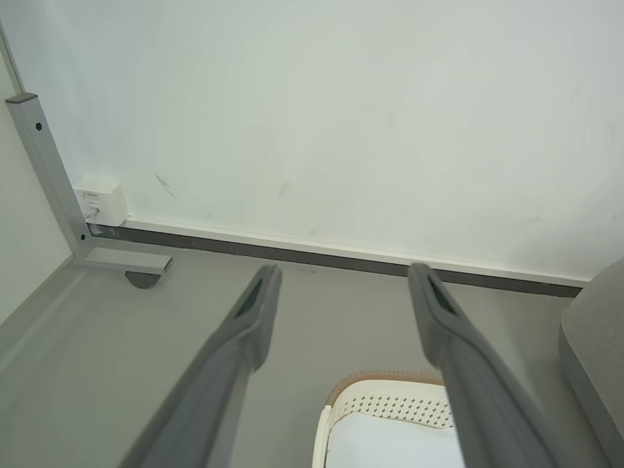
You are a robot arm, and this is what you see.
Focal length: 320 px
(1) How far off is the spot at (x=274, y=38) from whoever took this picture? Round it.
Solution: 55 centimetres.
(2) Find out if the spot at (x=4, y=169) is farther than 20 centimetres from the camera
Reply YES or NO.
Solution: YES.
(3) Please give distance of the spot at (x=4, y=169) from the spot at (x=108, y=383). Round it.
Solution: 38 centimetres.
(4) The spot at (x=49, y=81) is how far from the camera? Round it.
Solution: 64 centimetres.
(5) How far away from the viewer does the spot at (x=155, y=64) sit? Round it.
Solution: 60 centimetres.
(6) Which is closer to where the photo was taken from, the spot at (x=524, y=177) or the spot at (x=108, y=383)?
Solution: The spot at (x=108, y=383).
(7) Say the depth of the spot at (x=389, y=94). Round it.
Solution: 58 centimetres.
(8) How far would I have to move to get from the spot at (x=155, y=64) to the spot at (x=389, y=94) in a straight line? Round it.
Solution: 43 centimetres.
